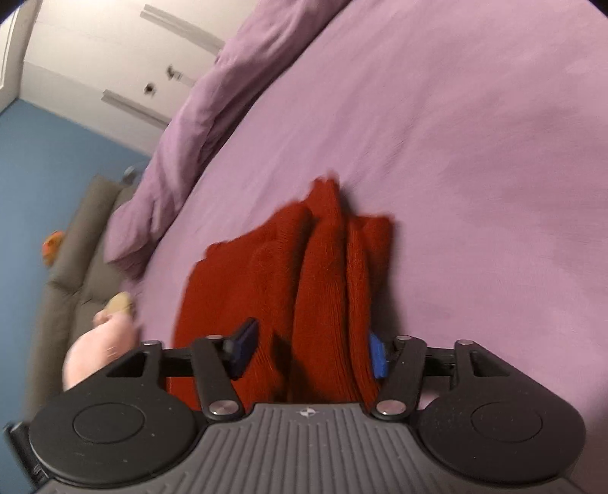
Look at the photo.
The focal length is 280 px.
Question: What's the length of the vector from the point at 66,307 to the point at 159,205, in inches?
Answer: ~36.9 in

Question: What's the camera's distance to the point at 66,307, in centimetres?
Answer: ~110.4 cm

